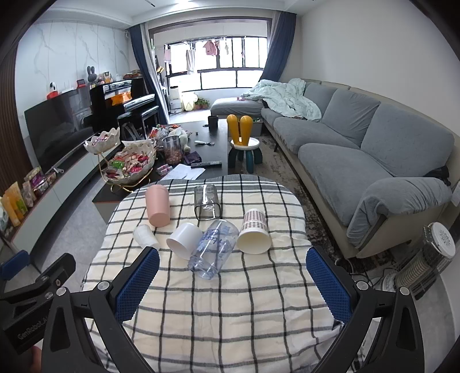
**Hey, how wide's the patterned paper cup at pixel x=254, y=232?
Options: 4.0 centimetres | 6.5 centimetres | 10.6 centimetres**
6.5 centimetres

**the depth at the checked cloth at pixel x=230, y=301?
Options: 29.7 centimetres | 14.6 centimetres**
29.7 centimetres

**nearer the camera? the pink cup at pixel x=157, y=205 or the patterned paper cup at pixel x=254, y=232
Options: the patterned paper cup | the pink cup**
the patterned paper cup

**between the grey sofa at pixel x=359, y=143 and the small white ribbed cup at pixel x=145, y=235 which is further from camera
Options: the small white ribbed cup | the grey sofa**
the grey sofa

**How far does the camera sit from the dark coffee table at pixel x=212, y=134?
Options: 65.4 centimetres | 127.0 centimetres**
127.0 centimetres

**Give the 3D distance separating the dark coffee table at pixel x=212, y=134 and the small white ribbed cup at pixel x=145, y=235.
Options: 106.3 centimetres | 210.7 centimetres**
106.3 centimetres

